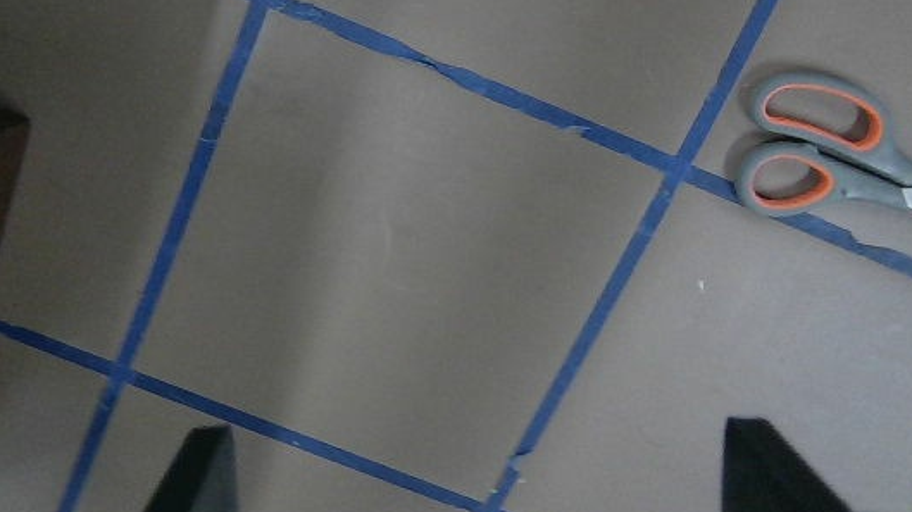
The lateral shift required before the jaws line up with the handle at (842, 181) is 8.4 inches to the right.
Counting only the direction the gripper points, the handle at (842, 181) is ahead of the jaw tips by 10.4 inches.
